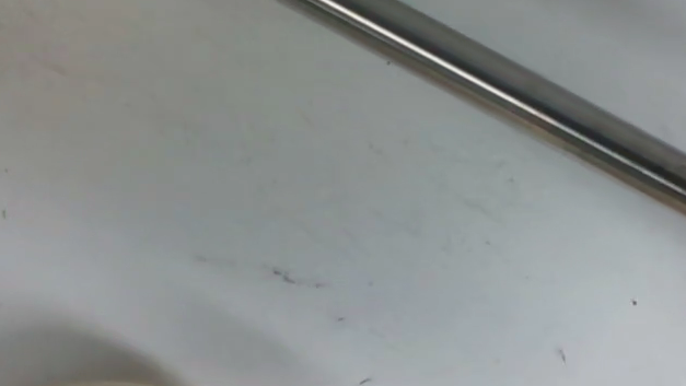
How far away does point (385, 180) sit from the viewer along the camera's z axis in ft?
0.852

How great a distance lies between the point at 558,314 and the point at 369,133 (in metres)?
0.068

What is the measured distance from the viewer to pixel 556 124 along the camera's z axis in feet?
0.807

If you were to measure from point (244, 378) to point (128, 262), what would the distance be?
0.041m

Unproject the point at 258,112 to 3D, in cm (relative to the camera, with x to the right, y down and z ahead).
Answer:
(-2.2, -2.1, 26.3)

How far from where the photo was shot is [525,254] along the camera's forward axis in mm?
255

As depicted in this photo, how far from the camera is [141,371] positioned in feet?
0.821

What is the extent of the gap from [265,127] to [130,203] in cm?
3.9

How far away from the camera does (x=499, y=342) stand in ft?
0.824

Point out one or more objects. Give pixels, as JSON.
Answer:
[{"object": "rack rod", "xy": [415, 44]}]

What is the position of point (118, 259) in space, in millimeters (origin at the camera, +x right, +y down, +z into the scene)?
(-55, 17, 257)

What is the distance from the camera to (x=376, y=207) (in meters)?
0.258

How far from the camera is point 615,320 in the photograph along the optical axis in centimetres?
25.2

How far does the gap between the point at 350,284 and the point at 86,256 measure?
66 mm

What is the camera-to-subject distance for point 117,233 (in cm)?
25.8
